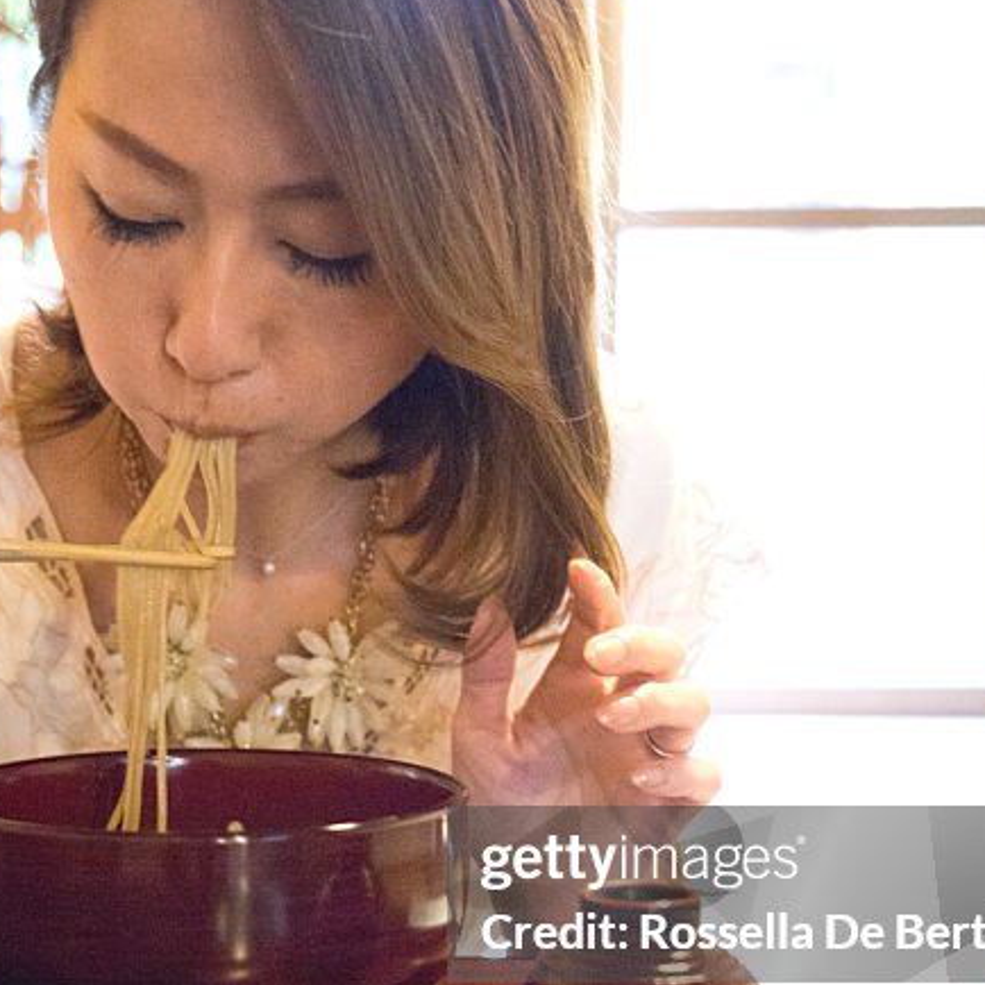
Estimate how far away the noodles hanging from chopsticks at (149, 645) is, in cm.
112.8
